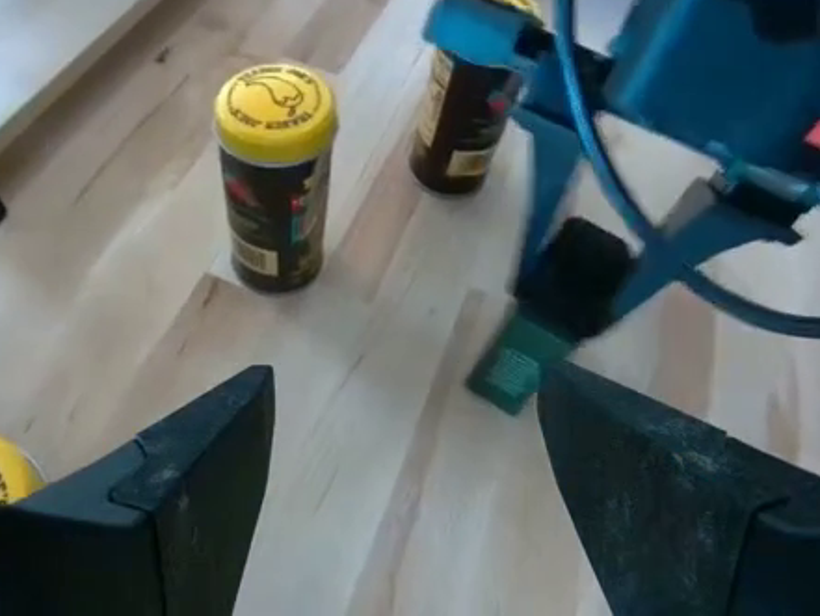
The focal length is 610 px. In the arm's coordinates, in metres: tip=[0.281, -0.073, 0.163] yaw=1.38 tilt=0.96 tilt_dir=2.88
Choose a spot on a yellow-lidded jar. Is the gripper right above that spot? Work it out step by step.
Yellow-lidded jar: pixel (276, 101)
Spot straight below the gripper: (325, 569)
Gap right in the picture ~ -0.031 m
Gap up in the picture ~ 0.147 m
Picture right, in the arm's axes = (cos(yaw), sin(yaw)) = (cos(1.38), sin(1.38)) = (0.190, 0.982)
Picture up, in the arm's axes = (-sin(yaw), cos(yaw)) = (-0.982, 0.190)
Move = gap right * picture right + gap up * picture up = -0.031 * (0.190, 0.982) + 0.147 * (-0.982, 0.190) = (-0.150, -0.003) m
Goal = tip + move = (0.281, -0.073) + (-0.150, -0.003) = (0.131, -0.076) m
Length of the move = sqrt((-0.150)**2 + (-0.003)**2) = 0.150 m
Lined up (within 0.02 m)? 0.150 >= 0.02, so no
